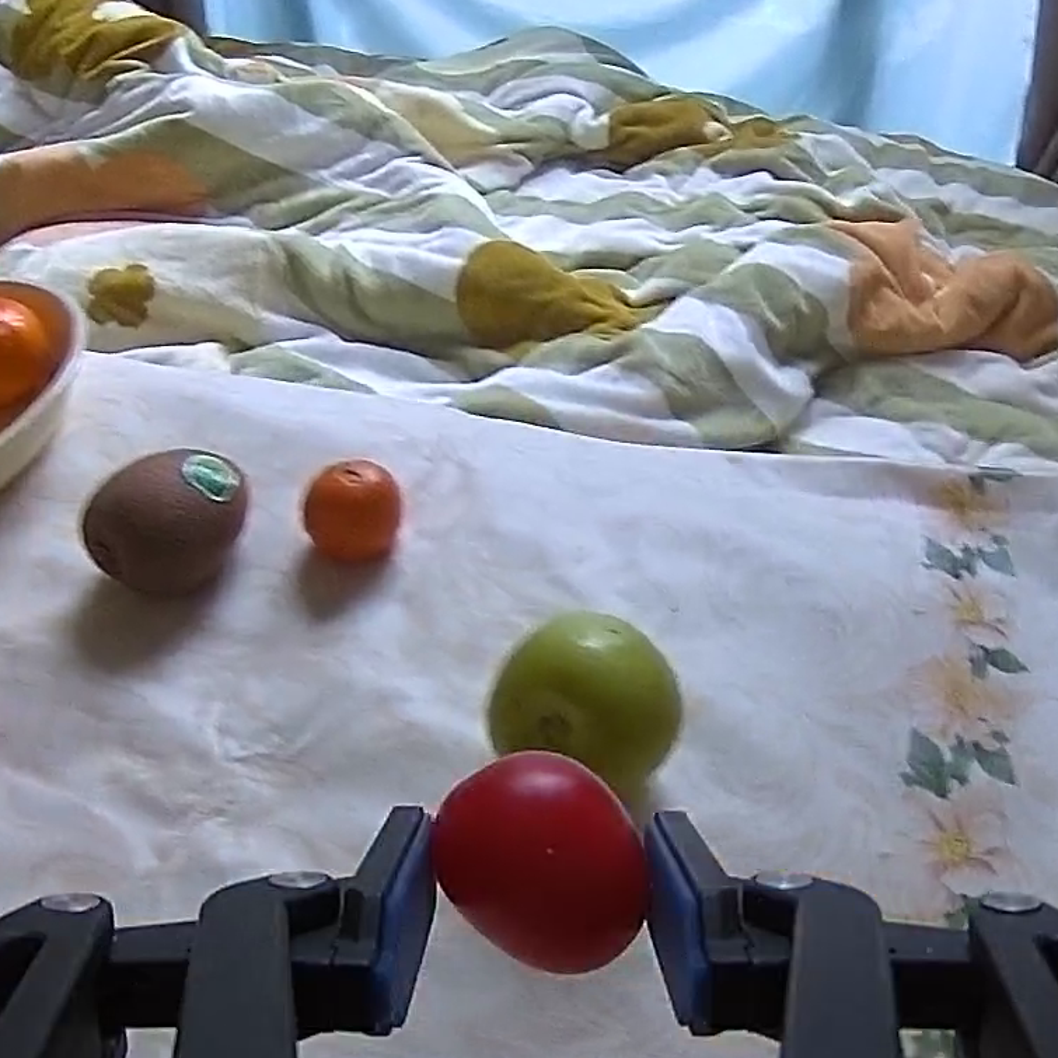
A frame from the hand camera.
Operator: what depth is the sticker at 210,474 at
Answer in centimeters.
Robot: I'd say 33.9 cm.
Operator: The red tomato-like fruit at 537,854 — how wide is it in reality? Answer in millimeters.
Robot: I'd estimate 30 mm.
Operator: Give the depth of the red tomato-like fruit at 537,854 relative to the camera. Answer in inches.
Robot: Looks like 5.0 in.
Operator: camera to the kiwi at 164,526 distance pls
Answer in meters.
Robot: It's roughly 0.324 m from the lens.
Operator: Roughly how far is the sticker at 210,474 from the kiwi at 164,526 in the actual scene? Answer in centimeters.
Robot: Close to 2.6 cm.
